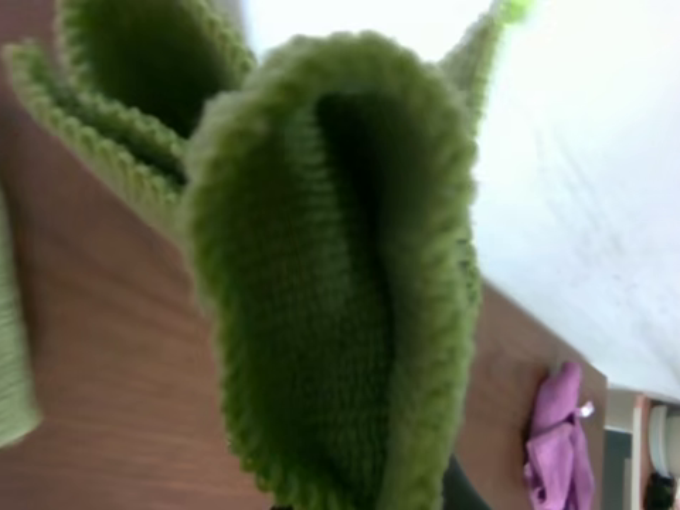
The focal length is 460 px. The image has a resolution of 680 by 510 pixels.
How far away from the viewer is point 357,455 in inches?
2.71

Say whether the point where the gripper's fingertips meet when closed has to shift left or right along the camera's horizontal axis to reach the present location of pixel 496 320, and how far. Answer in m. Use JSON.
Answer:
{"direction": "right", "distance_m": 0.197}

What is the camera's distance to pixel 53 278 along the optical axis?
0.240 m

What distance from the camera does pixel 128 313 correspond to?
0.865 feet

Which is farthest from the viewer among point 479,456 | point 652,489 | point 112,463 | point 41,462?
point 652,489

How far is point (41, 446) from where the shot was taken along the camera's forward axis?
9.16 inches

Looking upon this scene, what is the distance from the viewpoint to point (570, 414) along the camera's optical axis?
2.169ft

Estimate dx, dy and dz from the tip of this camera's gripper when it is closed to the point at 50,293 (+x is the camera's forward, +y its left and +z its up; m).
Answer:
(0.143, 0.150, 0.015)

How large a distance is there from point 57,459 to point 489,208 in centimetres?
38.2

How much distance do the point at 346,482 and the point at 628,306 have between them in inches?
26.66

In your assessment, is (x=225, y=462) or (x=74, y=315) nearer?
(x=74, y=315)

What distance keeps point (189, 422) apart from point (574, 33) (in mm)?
323

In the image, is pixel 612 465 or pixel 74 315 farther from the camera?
pixel 612 465

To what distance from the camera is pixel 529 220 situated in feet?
1.470

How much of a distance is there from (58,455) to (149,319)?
77mm

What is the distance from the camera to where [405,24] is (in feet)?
0.909

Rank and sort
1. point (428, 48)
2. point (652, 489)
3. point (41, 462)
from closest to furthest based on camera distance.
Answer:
point (41, 462), point (428, 48), point (652, 489)

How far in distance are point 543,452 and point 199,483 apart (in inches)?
19.12

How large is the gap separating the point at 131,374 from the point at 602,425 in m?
0.945

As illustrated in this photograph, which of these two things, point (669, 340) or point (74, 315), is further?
point (669, 340)

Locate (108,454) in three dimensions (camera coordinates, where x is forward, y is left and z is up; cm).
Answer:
(25.3, 12.2, -10.6)

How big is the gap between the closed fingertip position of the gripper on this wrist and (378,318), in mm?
30

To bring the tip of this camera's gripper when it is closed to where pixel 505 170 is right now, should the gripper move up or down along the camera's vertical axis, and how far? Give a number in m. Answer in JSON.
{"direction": "up", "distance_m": 0.106}

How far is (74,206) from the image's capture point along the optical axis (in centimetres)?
24.8

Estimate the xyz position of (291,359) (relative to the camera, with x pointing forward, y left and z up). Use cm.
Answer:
(7.4, 0.8, -1.6)

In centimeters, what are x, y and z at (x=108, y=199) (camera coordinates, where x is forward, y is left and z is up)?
(26.0, 12.5, 3.0)

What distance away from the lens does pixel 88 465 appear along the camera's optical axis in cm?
24.6
